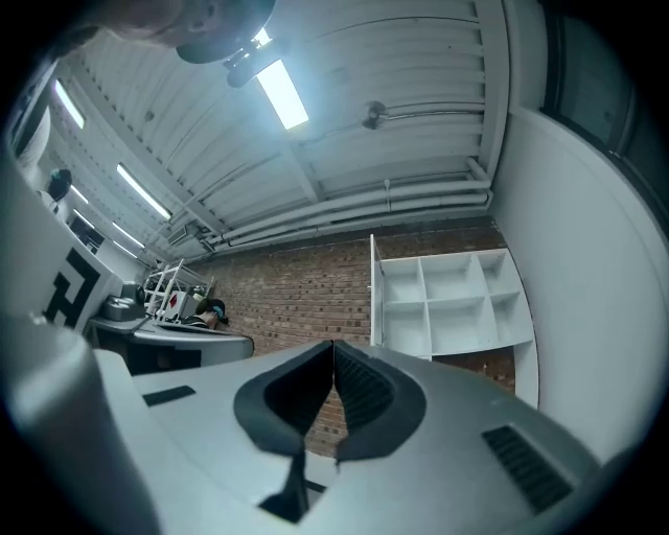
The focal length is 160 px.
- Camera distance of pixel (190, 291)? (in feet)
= 7
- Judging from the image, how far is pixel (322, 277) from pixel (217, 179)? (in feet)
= 6
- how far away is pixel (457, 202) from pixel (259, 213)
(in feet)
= 8
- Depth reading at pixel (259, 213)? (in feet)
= 7
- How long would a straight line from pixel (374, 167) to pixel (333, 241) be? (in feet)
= 3
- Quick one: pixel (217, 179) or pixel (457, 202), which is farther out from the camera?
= pixel (217, 179)
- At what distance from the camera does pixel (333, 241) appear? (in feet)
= 6
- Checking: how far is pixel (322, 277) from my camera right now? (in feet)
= 5
